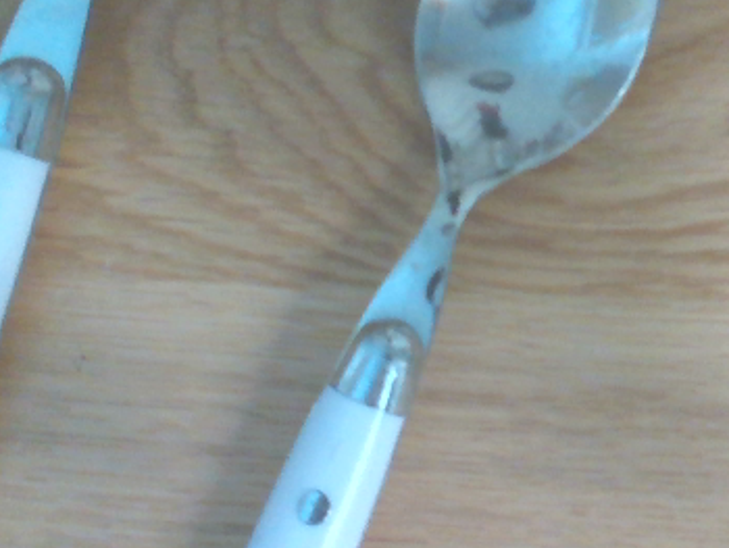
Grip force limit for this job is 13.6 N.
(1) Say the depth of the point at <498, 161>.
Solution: 7.3 in
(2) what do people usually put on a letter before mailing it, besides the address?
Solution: A postage stamp
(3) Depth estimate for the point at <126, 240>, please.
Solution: 7.8 in
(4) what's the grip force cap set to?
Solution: The grip force is capped at 13.6 N.
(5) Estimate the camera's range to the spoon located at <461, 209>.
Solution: 7.4 in
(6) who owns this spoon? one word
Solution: Unknown
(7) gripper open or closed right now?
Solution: Can't tell, no gripper fingers are visible in this view.
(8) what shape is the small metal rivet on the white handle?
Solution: The rivet is round.
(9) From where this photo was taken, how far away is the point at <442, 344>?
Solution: 7.7 in
